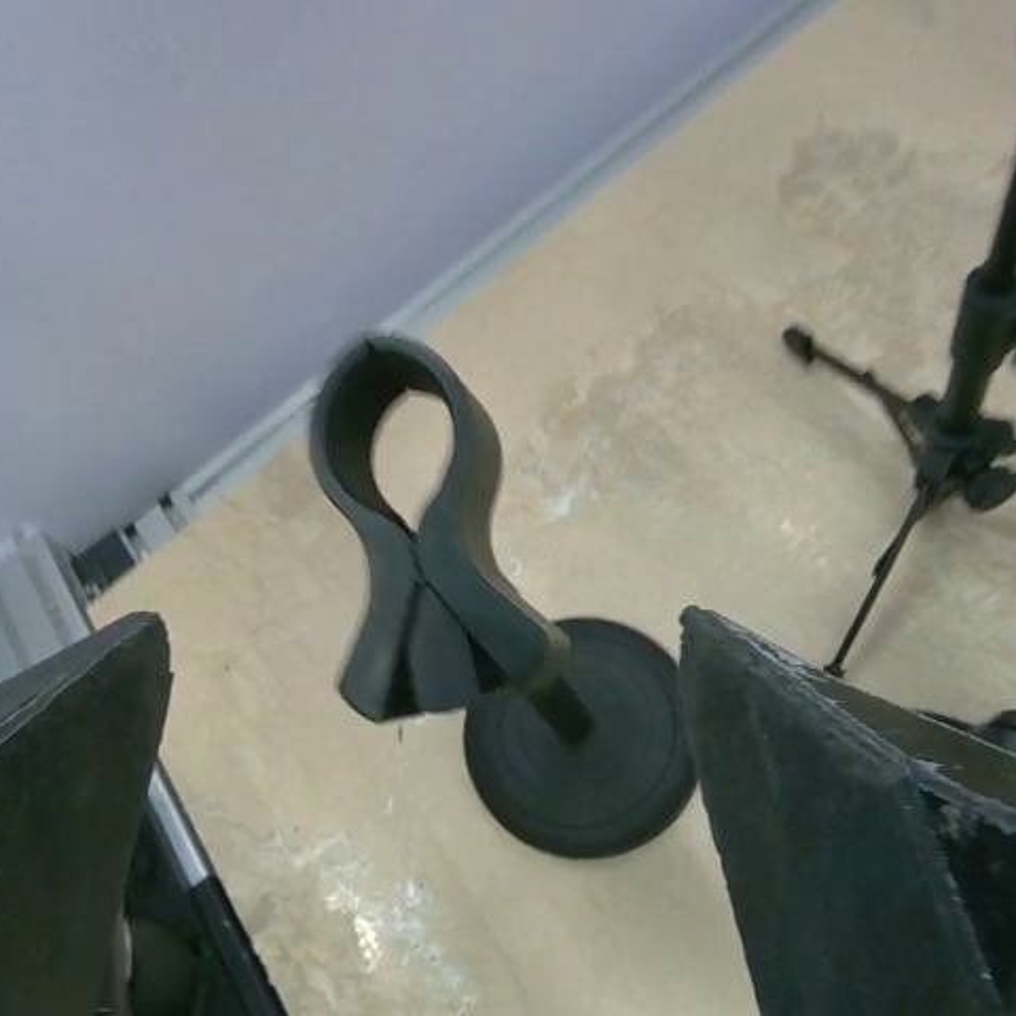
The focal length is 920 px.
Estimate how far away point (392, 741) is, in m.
0.458
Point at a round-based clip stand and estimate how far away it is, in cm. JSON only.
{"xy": [574, 731], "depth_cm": 40.4}
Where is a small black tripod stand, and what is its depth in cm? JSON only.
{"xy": [959, 443], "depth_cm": 35.8}
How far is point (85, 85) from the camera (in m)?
0.436
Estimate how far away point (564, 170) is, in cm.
62.7
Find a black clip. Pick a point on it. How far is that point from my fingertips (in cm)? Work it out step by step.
Where the fingertips would meet: pixel (413, 683), depth ≈ 14.8 cm
Black clip: pixel (456, 644), depth ≈ 22.2 cm
Forward = object depth - fingertip depth = 22.2 - 14.8 = 7.4 cm
Right of the fingertips ≈ 0.9 cm
Down from the fingertips ≈ 0.4 cm
Total distance = √(forward² + right² + down²) = √(7.4² + 0.9² + 0.4²) = 7.5 cm
